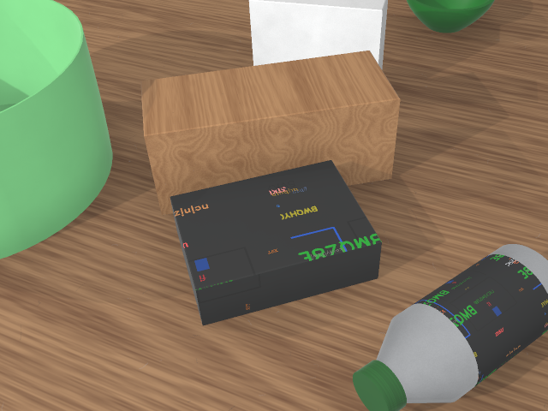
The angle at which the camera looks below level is 43 degrees.
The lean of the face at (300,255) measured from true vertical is 90 degrees.
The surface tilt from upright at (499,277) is 87 degrees.
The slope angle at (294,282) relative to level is 90 degrees.
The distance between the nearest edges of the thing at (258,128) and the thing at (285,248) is 0.8 centimeters.
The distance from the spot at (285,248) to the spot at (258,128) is 10.0 centimeters.
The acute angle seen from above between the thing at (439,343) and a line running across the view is 35 degrees.
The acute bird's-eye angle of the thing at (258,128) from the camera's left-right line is 11 degrees.
